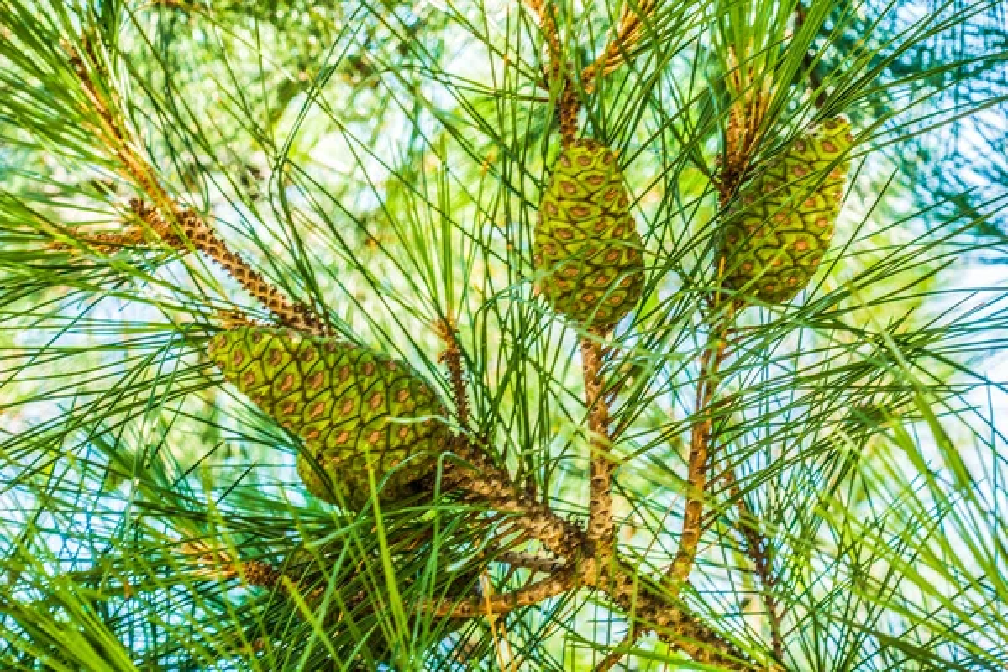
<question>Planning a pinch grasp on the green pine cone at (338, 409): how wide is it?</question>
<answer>4.7 cm</answer>
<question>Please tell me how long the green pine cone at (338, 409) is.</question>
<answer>8.3 cm</answer>
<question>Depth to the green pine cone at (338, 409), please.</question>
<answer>60.8 cm</answer>
